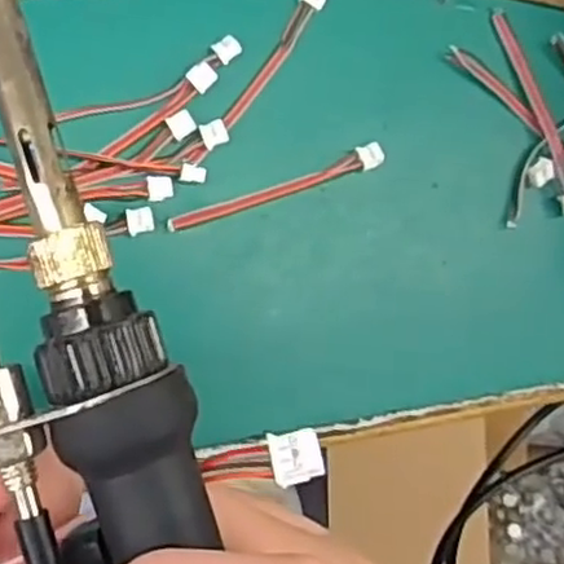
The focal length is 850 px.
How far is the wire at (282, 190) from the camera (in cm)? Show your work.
Opposite edges: (167, 222), (385, 152)
Physical span ≈ 7.6 cm
Span in pixels = √((385 − 167)² + (222 − 152)²) = 229 px
Depth = focal length × physical span ÷ span in pixels = 850 × 7.6 ÷ 229 = 28.2 cm
